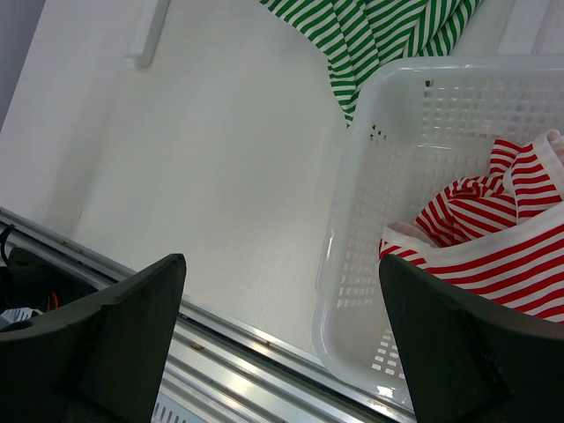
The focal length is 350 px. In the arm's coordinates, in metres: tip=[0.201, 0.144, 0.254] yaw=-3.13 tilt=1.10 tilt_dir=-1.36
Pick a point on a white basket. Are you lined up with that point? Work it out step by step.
White basket: at (437, 112)
Spot straight below the gripper: (357, 270)
Error right in the picture ~ 0.078 m
Error up in the picture ~ 0.143 m
Picture right, in the arm's axes = (cos(yaw), sin(yaw)) = (cos(-3.13), sin(-3.13)) = (-1.000, -0.012)
Picture up, in the arm's axes = (-sin(yaw), cos(yaw)) = (0.012, -1.000)
Move = error right * picture right + error up * picture up = 0.078 * (-1.000, -0.012) + 0.143 * (0.012, -1.000) = (-0.076, -0.144) m
New position = tip + move = (0.201, 0.144) + (-0.076, -0.144) = (0.125, 0.000) m
Distance to move = sqrt((-0.076)**2 + (-0.144)**2) = 0.163 m
Lined up (within 0.02 m)? 0.163 >= 0.02, so no
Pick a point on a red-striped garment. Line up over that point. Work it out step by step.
Red-striped garment: at (474, 247)
Spot straight below the gripper: (357, 270)
Error right in the picture ~ 0.089 m
Error up in the picture ~ 0.014 m
Picture right, in the arm's axes = (cos(yaw), sin(yaw)) = (cos(-3.13), sin(-3.13)) = (-1.000, -0.012)
Picture up, in the arm's axes = (-sin(yaw), cos(yaw)) = (0.012, -1.000)
Move = error right * picture right + error up * picture up = 0.089 * (-1.000, -0.012) + 0.014 * (0.012, -1.000) = (-0.089, -0.015) m
New position = tip + move = (0.201, 0.144) + (-0.089, -0.015) = (0.112, 0.129) m
Distance to move = sqrt((-0.089)**2 + (-0.015)**2) = 0.090 m
Lined up to begin with (within 0.02 m)? 0.090 >= 0.02, so no
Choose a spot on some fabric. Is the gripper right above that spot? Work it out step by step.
Fabric: at (361, 34)
Spot straight below the gripper: (357, 270)
Error right in the picture ~ 0.018 m
Error up in the picture ~ 0.225 m
Picture right, in the arm's axes = (cos(yaw), sin(yaw)) = (cos(-3.13), sin(-3.13)) = (-1.000, -0.012)
Picture up, in the arm's axes = (-sin(yaw), cos(yaw)) = (0.012, -1.000)
Move = error right * picture right + error up * picture up = 0.018 * (-1.000, -0.012) + 0.225 * (0.012, -1.000) = (-0.015, -0.225) m
New position = tip + move = (0.201, 0.144) + (-0.015, -0.225) = (0.186, -0.081) m
Distance to move = sqrt((-0.015)**2 + (-0.225)**2) = 0.225 m
Lined up (within 0.02 m)? 0.225 >= 0.02, so no
